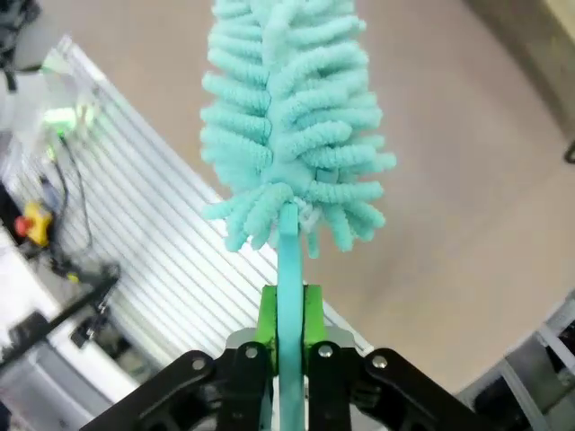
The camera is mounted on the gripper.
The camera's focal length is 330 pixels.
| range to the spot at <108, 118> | 0.59 m. |
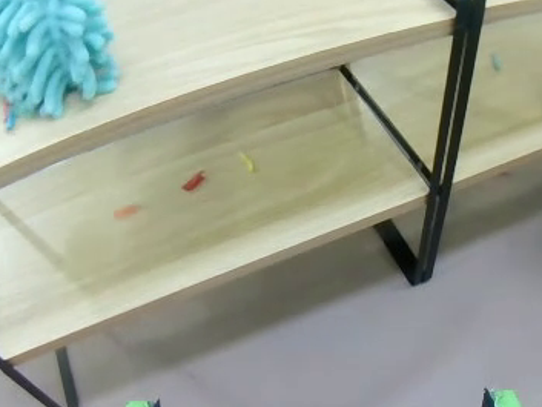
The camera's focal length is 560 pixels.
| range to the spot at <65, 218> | 0.51 m. |
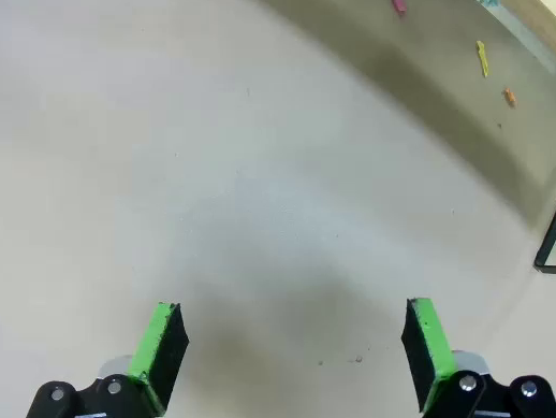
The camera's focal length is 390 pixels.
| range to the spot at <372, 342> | 0.25 m. |
